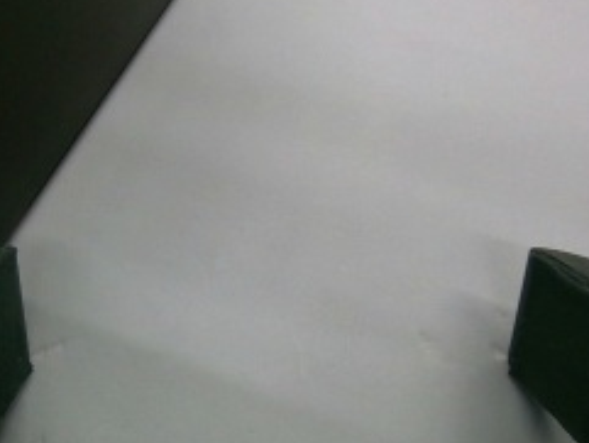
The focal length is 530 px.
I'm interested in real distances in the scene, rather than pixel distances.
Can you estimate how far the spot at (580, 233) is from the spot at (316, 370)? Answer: 7.4 cm
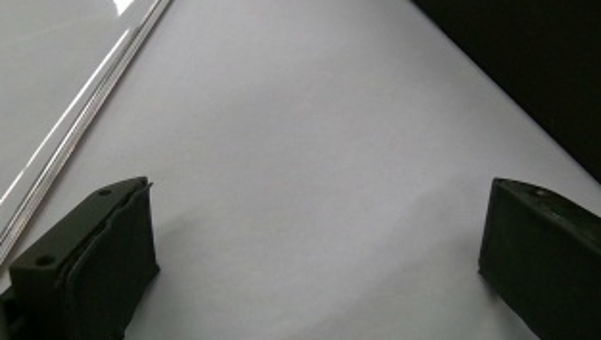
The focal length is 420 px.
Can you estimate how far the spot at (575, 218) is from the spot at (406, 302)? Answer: 4.1 cm
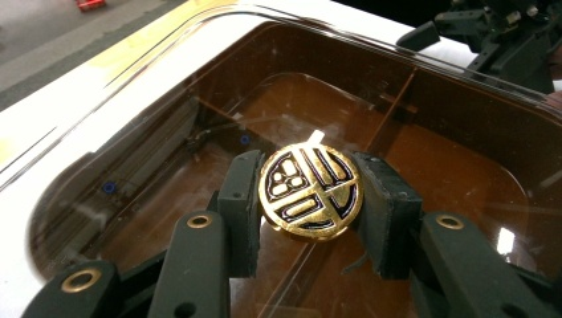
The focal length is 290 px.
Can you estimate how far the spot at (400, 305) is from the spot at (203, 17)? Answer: 37.6 cm
